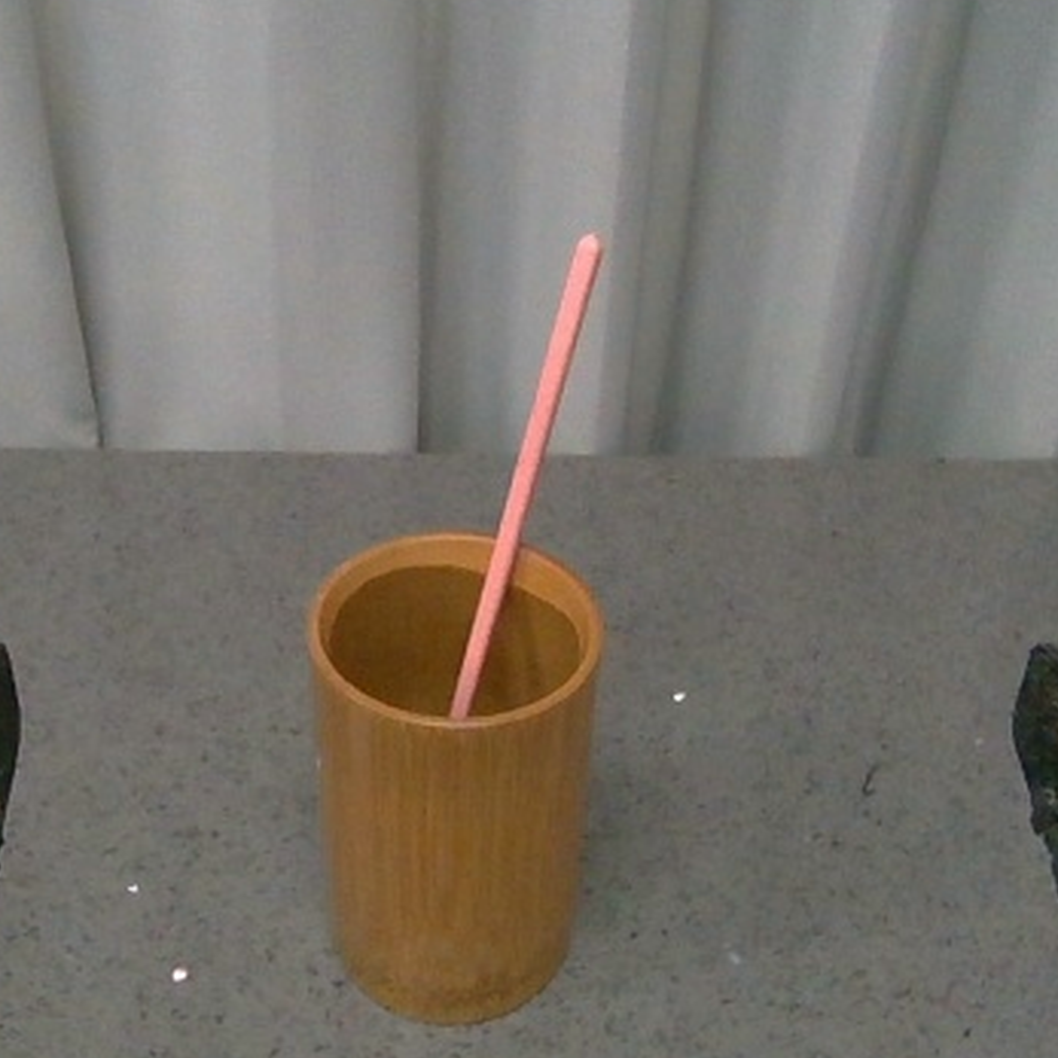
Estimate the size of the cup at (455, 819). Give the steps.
Actual size: about 14.9 cm
Endpoints: (455, 535), (455, 1022)
Size in the image = 1022 - 535 = 487 px
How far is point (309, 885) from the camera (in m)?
0.414
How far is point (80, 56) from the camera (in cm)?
57.1
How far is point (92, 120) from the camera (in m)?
0.586
